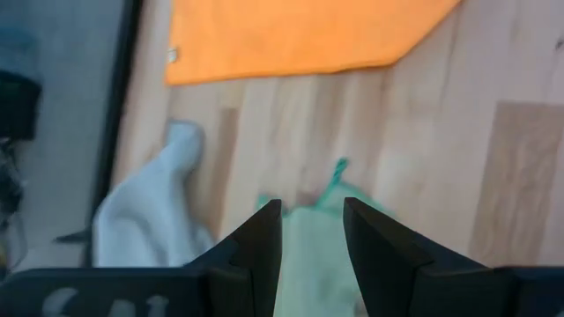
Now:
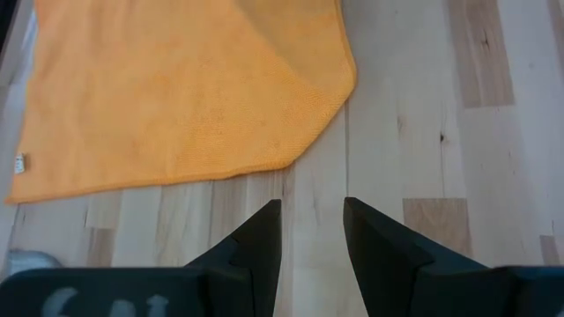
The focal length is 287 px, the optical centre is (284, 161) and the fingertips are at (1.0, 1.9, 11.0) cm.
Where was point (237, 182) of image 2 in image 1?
[343, 77]
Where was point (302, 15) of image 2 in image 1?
out of view
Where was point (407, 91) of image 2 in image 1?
out of view
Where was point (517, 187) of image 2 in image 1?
out of view
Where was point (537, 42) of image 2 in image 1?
out of view
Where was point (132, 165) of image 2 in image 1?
[255, 58]
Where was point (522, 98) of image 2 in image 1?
out of view
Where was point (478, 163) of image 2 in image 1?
out of view
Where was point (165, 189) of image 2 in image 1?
[281, 80]
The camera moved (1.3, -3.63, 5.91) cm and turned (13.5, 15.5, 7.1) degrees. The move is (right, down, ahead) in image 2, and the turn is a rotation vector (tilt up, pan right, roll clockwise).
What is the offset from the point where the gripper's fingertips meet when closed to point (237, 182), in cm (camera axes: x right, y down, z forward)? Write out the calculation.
Match in image 1: (343, 77)
Lens distortion: small
Without the rotation = (343, 77) rotated by (-13.5, -15.5, -7.1) degrees = (257, 146)
Shift in y = 146 − 182 = -36 px
Pixels from centre = 146 − 161 = -15 px
Depth = (focal length × move down − pixels from centre × move ahead) / shift = (287 × (-3.63) − (-15) × 5.91) / (-36) = (-1041.81 − (-88.65)) / (-36) = -953.16 / (-36) = 26.5 cm
Right of the camera = (x − centre x) × depth / focal length = (237 − 284) × 26.5 / 287 = -4.3 cm
Down from the camera = (y − centre y) × depth / focal length = (182 − 161) × 26.5 / 287 = 1.9 cm
Offset = (right, down, depth) − fingertips = (-4.3, 1.9, 26.5) − (1.0, 1.9, 11.0) = (-5.3, 0.0, 15.5) cm
Is that point where the fingertips would close? no
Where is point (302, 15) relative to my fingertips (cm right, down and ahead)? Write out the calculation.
Match in image 1: out of view, so can't triangulate
Estimated depth ≈ 28.8 cm
Right of the camera = (x − centre x) × depth / focal length = (302 − 284) × 28.8 / 287 = 1.8 cm
Down from the camera = (y − centre y) × depth / focal length = (15 − 161) × 28.8 / 287 = -14.7 cm
Offset = (right, down, depth) − fingertips = (1.8, -14.7, 28.8) − (1.0, 1.9, 11.0) = (0.8, -16.6, 17.8) cm
Is that point where the fingertips would close? no
